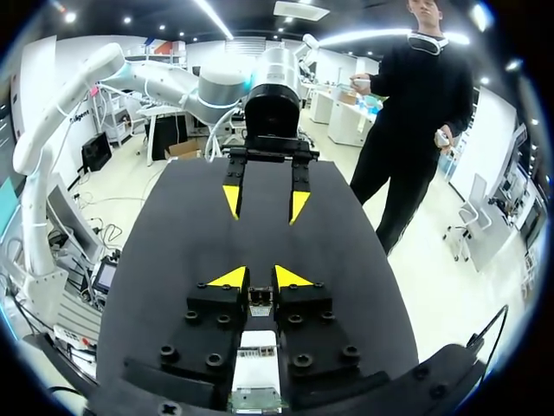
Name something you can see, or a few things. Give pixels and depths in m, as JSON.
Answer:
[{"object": "module", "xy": [260, 300], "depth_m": 0.103}]

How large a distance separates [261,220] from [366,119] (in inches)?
121.36

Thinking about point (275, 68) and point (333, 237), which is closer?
point (275, 68)

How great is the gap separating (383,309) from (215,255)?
0.390 meters

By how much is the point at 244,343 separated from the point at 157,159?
256.8cm

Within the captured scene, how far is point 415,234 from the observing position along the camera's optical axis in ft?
4.584

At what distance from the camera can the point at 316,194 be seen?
0.550 metres

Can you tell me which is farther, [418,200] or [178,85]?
[418,200]

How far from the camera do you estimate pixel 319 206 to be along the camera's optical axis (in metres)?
0.510

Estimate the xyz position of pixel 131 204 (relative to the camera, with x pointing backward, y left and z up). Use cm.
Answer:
(-152.8, 140.8, -2.1)

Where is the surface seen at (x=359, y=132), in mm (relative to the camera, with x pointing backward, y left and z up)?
(-2735, -1622, 1218)

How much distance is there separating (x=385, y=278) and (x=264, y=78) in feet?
1.533

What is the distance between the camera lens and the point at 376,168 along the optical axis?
82.6cm

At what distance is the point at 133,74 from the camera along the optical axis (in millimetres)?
291

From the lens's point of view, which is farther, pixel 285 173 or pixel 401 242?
pixel 401 242

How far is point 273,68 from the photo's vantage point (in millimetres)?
231

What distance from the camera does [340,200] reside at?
533mm

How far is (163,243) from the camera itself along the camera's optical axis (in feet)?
1.271
